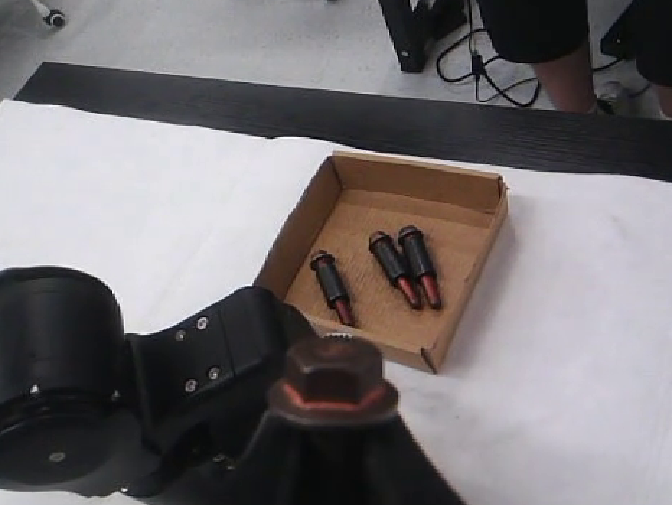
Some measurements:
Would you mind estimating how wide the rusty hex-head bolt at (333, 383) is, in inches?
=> 0.6
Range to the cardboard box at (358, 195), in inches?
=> 24.3
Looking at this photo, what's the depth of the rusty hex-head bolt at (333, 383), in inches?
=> 4.1
